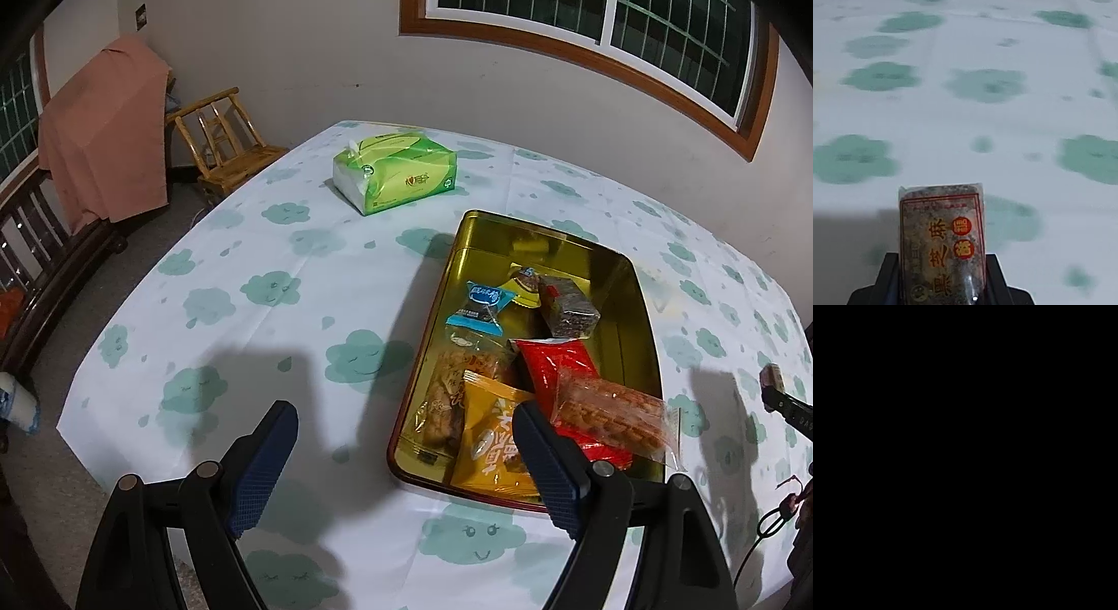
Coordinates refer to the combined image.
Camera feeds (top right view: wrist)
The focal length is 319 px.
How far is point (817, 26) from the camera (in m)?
0.330
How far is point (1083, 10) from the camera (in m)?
0.334
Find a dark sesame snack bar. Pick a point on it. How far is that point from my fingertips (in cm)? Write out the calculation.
Where the fingertips would meet: at (941, 265), depth ≈ 12.9 cm
Dark sesame snack bar: at (943, 250), depth ≈ 10.8 cm
Forward = object depth − fingertip depth = 10.8 − 12.9 = -2.1 cm
Right of the fingertips ≈ 0.0 cm
Down from the fingertips ≈ -1.2 cm
Straight-line distance = √(forward² + right² + down²) = √((-2.1)² + 0.0² + (-1.2)²) = 2.4 cm
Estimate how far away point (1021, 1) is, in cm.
34.4
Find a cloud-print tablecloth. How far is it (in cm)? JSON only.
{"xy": [1049, 141], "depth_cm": 21.4}
